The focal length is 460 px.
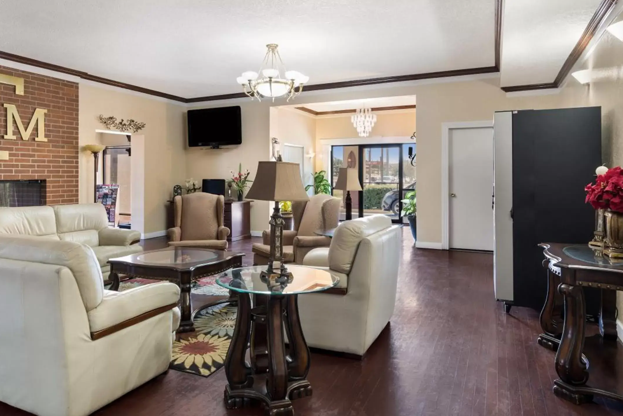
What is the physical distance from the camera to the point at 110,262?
374 cm

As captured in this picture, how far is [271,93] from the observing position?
5.45 metres

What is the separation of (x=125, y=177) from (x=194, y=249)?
5.89 metres

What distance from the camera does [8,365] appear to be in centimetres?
217

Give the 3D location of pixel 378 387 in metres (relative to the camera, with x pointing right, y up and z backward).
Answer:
(0.36, -1.01, -2.72)

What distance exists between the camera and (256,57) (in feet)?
18.9

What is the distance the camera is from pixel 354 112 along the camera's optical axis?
10677 millimetres

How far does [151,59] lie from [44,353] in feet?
15.1

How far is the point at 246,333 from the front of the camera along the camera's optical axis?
2.50 metres

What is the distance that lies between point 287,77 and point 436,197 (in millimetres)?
3214

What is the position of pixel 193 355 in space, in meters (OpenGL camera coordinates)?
(-0.79, -0.98, -3.08)

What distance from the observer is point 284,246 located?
16.5 feet

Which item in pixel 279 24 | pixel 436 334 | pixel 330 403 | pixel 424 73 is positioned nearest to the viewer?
pixel 330 403

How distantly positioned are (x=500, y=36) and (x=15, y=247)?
468cm

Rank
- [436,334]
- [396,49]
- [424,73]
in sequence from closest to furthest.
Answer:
[436,334]
[396,49]
[424,73]

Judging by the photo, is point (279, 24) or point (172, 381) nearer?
point (172, 381)

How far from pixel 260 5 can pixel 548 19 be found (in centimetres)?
233

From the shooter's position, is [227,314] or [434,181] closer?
[227,314]

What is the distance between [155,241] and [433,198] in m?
4.56

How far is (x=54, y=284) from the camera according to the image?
198cm

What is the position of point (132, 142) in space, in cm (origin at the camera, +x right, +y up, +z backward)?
(-316, 115, -779)

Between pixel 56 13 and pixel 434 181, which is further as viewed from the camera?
pixel 434 181

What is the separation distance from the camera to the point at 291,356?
262 centimetres
